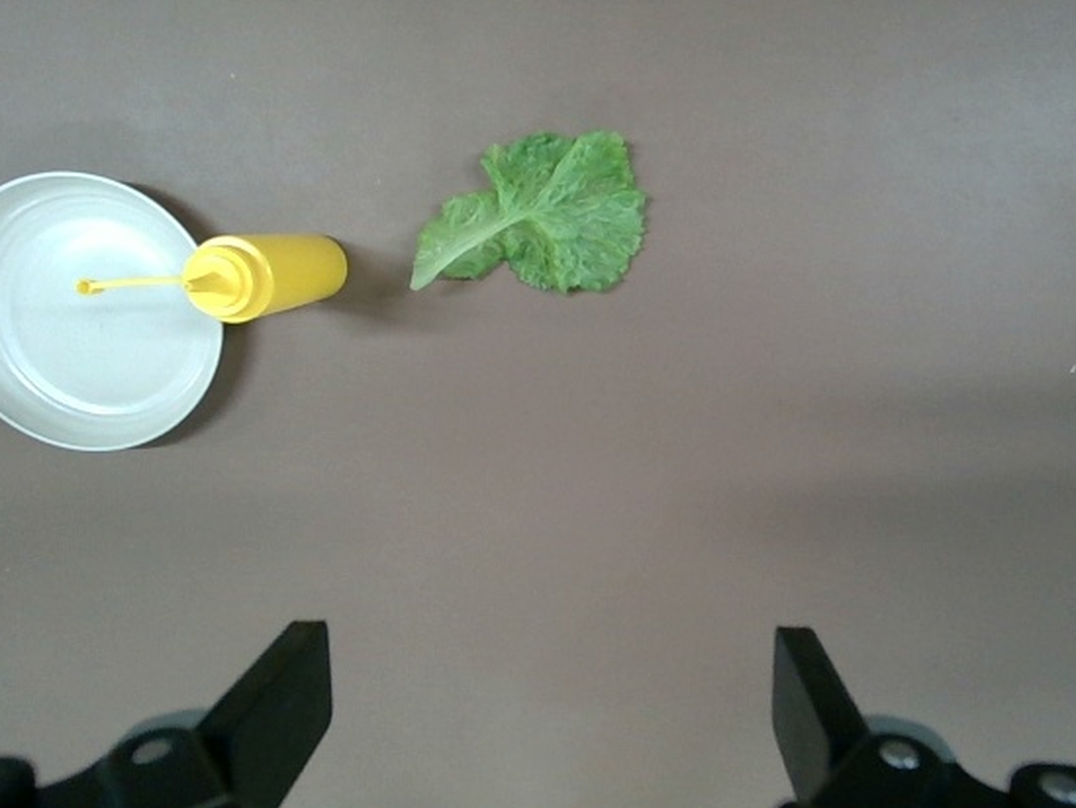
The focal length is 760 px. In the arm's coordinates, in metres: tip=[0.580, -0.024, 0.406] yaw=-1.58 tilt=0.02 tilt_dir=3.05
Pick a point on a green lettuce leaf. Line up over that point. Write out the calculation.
Green lettuce leaf: at (561, 212)
Going straight down, the gripper lands at: (589, 373)
Gap right in the picture ≈ -0.017 m
Gap up in the picture ≈ 0.116 m
Picture right, in the arm's axes = (cos(yaw), sin(yaw)) = (cos(-1.58), sin(-1.58)) = (-0.009, -1.000)
Picture up, in the arm's axes = (-sin(yaw), cos(yaw)) = (1.000, -0.009)
Move = gap right · picture right + gap up · picture up = -0.017 · (-0.009, -1.000) + 0.116 · (1.000, -0.009) = (0.116, 0.016) m
Goal = tip + move = (0.580, -0.024) + (0.116, 0.016) = (0.696, -0.008) m
Distance to move = √(0.116² + 0.016²) = 0.117 m
Lined up before the move (within 0.02 m)? 0.117 ≥ 0.02, so no
